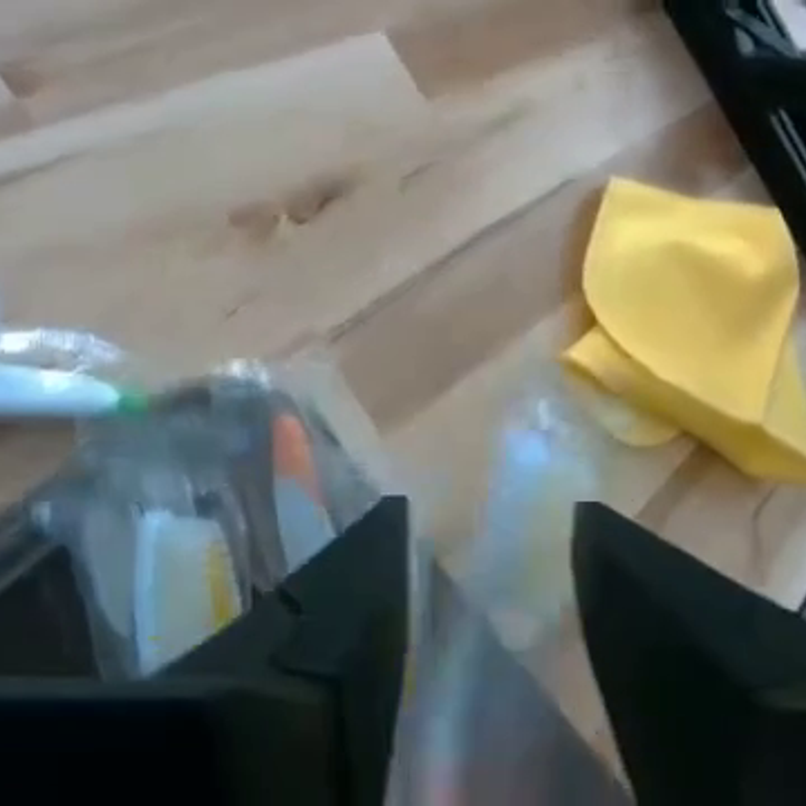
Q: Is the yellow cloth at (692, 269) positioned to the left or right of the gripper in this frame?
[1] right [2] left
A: [1] right
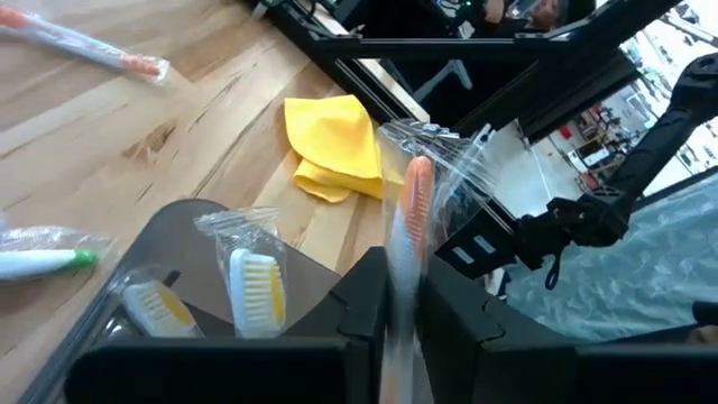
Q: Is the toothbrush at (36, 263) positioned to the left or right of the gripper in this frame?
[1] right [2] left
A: [2] left
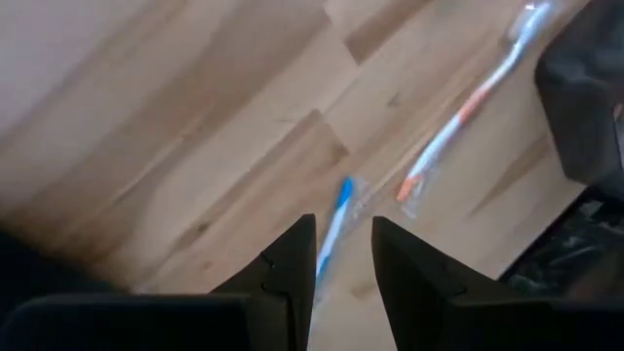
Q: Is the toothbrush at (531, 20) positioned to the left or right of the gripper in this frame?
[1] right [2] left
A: [1] right
